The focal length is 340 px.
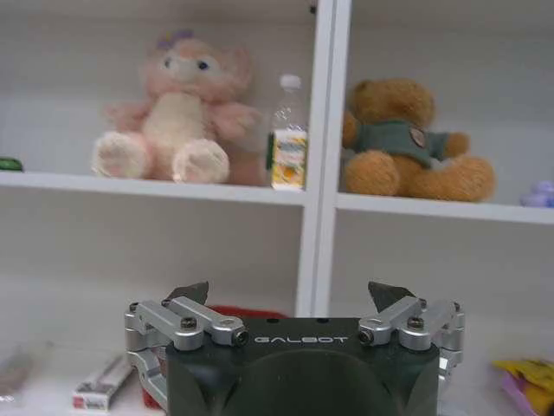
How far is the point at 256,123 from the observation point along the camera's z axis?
0.552 meters

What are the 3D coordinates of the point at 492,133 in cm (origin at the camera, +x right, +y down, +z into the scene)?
(41.1, -14.4, 63.0)

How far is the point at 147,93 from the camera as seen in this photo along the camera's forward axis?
1.892 ft

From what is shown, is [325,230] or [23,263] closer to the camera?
[325,230]

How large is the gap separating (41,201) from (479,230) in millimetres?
871

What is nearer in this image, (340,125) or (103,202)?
(340,125)

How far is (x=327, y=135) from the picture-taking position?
417mm

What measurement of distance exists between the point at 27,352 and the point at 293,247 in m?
0.549

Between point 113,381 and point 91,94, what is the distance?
0.540 m

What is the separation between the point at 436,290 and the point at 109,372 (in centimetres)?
60.8

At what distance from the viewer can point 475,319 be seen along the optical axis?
0.642 meters

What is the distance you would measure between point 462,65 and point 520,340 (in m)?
0.530

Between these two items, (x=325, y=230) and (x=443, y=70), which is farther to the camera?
(x=443, y=70)

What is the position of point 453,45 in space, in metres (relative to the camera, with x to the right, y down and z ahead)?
(0.337, -0.309, 0.628)

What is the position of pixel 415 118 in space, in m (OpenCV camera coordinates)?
(0.229, -0.149, 0.544)

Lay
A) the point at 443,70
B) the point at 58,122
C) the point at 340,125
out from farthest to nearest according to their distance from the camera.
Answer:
the point at 58,122 → the point at 443,70 → the point at 340,125

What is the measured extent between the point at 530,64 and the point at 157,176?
69.6cm

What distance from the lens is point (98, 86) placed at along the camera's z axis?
676 millimetres

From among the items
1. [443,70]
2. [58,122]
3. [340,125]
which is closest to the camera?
[340,125]

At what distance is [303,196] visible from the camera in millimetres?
421

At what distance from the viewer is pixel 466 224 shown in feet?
2.095

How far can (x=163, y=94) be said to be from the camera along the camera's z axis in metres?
0.554

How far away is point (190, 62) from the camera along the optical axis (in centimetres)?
53.9
